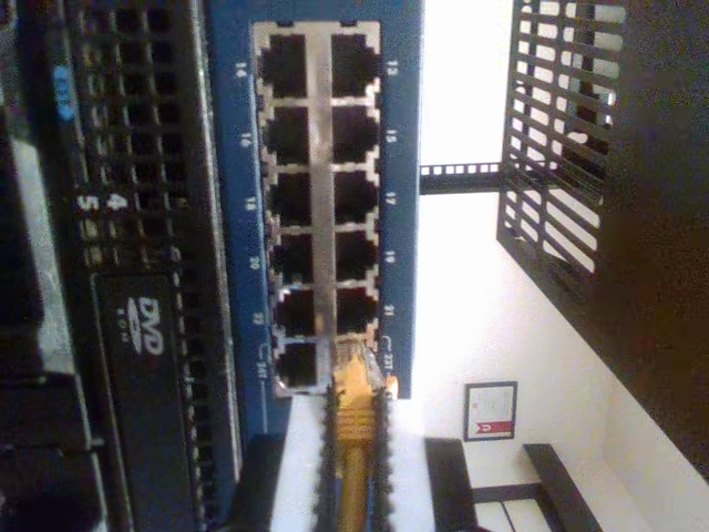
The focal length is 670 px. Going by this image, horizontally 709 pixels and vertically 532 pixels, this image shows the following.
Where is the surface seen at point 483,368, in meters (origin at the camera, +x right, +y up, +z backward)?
(0.702, -0.610, -3.926)

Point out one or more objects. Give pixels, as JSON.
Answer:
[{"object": "yellow-orange cable", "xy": [352, 467]}]

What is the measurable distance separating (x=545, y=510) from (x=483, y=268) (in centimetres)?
154.7

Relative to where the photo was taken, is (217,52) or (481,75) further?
(481,75)

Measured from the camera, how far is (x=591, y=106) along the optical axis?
417 mm

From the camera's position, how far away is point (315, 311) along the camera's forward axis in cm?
16.2

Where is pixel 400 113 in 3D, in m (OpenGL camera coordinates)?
(0.008, 0.032, -0.146)

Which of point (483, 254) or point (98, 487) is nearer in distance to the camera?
point (98, 487)

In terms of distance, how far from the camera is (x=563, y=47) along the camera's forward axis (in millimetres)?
458

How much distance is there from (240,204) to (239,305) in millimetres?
24

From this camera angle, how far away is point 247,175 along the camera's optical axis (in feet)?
0.481

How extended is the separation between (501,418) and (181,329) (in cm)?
425.1

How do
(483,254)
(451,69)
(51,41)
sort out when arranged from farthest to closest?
(483,254) → (451,69) → (51,41)

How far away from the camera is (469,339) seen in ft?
12.536

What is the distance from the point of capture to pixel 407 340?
0.167m

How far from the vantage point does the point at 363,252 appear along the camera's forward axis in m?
0.158

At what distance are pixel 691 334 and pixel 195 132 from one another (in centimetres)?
27.6

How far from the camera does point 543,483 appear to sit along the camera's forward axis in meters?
4.074
